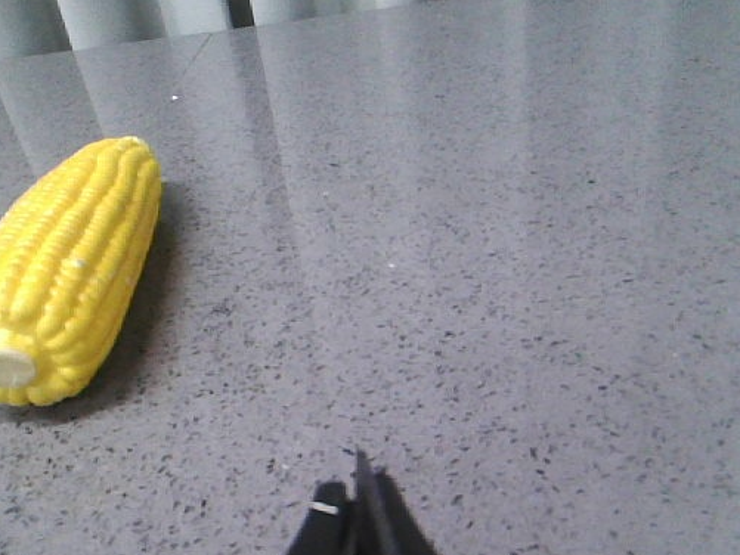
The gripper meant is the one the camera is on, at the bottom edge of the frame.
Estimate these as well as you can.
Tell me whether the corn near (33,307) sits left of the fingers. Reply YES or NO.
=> YES
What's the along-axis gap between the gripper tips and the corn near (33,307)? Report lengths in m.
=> That'd be 0.100 metres.
